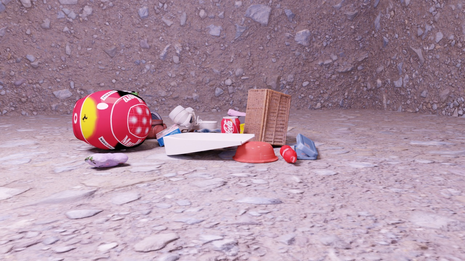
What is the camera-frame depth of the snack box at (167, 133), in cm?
123.3
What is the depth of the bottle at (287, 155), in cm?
89.8
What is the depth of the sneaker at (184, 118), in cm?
129.9
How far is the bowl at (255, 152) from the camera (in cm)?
94.2
